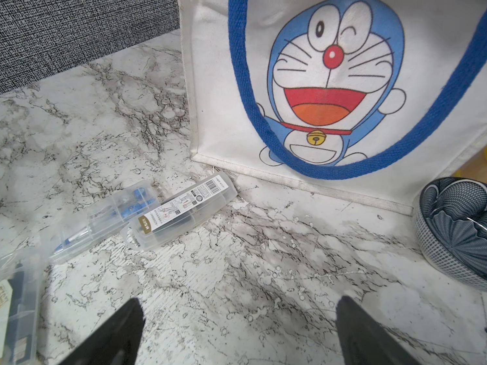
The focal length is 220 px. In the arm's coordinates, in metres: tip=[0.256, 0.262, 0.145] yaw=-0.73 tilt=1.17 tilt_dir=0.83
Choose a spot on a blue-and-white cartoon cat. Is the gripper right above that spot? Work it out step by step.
Blue-and-white cartoon cat: at (325, 78)
Where the gripper would land: (238, 350)
Gap right in the picture: about 0.076 m
Gap up in the picture: about 0.175 m
Picture right, in the arm's axes = (cos(yaw), sin(yaw)) = (cos(-0.73), sin(-0.73)) = (0.745, -0.667)
Picture up, in the arm's axes = (-sin(yaw), cos(yaw)) = (0.667, 0.745)
Move = gap right * picture right + gap up * picture up = 0.076 * (0.745, -0.667) + 0.175 * (0.667, 0.745) = (0.173, 0.080) m
New position = tip + move = (0.256, 0.262) + (0.173, 0.080) = (0.429, 0.342) m
Distance to move = sqrt(0.173^2 + 0.080^2) = 0.191 m
Lined up (within 0.02 m)? 0.191 >= 0.02, so no
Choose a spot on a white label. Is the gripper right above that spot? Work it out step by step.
White label: at (182, 210)
Where the gripper would land: (238, 350)
Gap right in the picture: about -0.067 m
Gap up in the picture: about 0.125 m
Picture right, in the arm's axes = (cos(yaw), sin(yaw)) = (cos(-0.73), sin(-0.73)) = (0.745, -0.667)
Picture up, in the arm's axes = (-sin(yaw), cos(yaw)) = (0.667, 0.745)
Move = gap right * picture right + gap up * picture up = -0.067 * (0.745, -0.667) + 0.125 * (0.667, 0.745) = (0.033, 0.138) m
New position = tip + move = (0.256, 0.262) + (0.033, 0.138) = (0.289, 0.400) m
Distance to move = sqrt(0.033^2 + 0.138^2) = 0.142 m
Lined up (within 0.02 m)? 0.142 >= 0.02, so no
